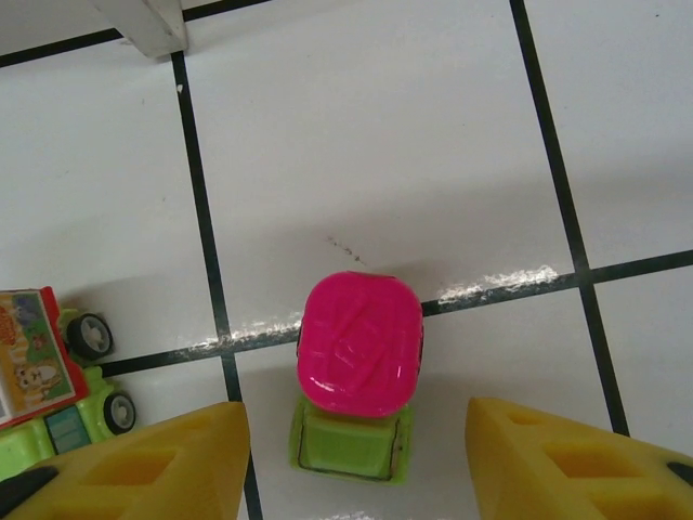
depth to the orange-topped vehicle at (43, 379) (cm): 9.7
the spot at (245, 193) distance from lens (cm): 12.3
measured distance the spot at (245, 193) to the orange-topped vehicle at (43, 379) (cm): 6.7
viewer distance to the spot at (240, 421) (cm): 8.9
